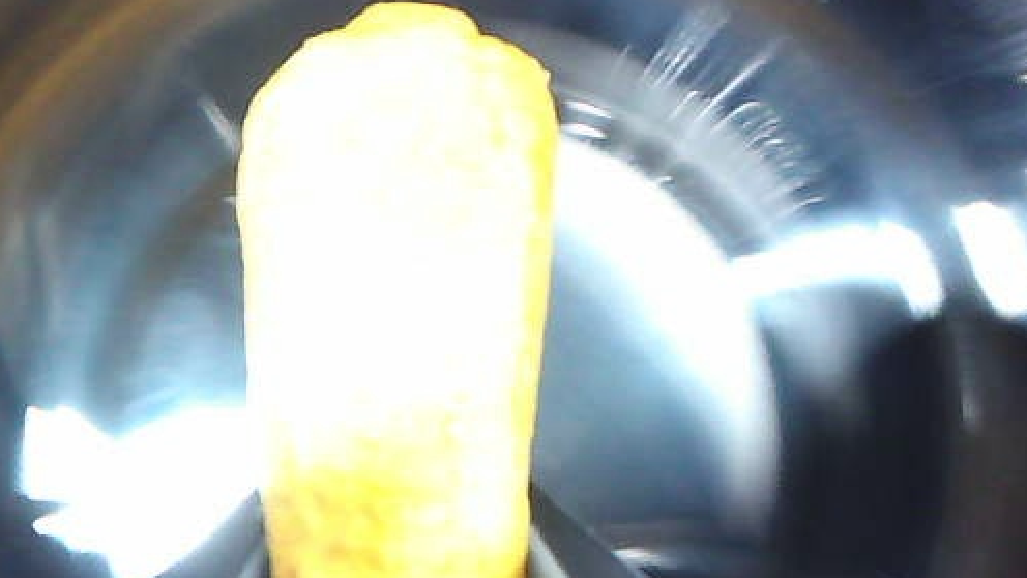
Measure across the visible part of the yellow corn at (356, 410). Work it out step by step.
Actual size ≈ 3.2 cm
Endpoints: (251, 410), (535, 410)
Size in pixels = 535 - 251 = 284 px
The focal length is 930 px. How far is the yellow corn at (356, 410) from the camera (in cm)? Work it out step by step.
Depth = focal length · actual size / size in pixels = 930 · 3.2 / 284 = 10.5 cm
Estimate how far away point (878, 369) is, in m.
0.215
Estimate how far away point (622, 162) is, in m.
0.218
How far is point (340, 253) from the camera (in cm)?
9.6
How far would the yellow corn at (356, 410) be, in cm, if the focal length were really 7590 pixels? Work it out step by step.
Depth = focal length · actual size / size in pixels = 7590 · 3.2 / 284 = 85.5 cm
